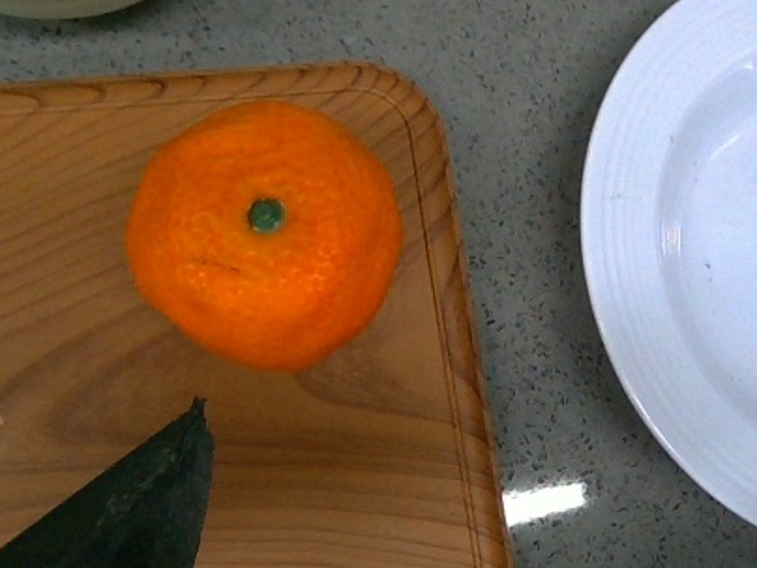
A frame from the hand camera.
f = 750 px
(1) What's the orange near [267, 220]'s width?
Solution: My estimate is 6.7cm.
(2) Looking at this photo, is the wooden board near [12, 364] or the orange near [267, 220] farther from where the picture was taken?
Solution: Probably the wooden board.
